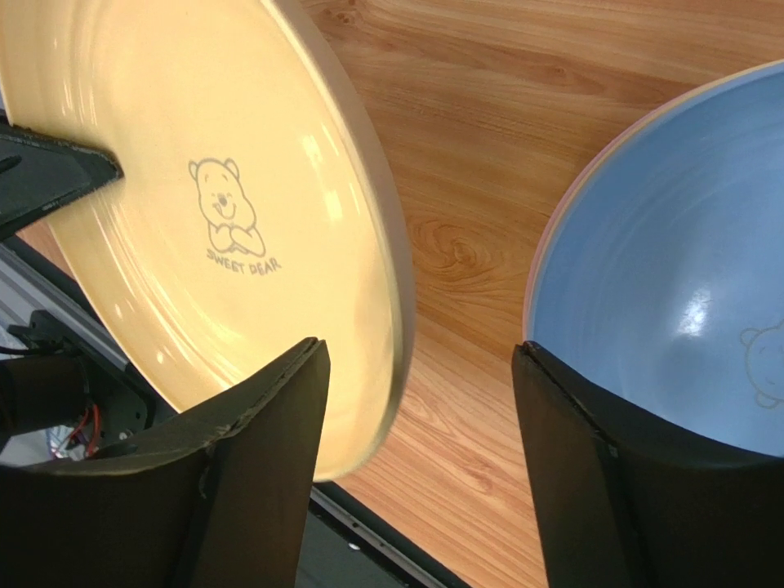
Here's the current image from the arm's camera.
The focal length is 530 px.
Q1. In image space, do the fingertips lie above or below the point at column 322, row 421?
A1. above

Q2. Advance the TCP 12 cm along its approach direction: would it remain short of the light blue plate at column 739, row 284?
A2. no

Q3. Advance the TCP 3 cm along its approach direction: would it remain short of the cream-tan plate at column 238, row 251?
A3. yes

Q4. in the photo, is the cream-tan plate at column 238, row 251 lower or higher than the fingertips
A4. higher

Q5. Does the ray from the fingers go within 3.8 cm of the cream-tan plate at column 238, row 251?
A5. no

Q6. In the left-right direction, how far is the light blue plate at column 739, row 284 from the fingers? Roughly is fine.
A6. 0.12 m to the right

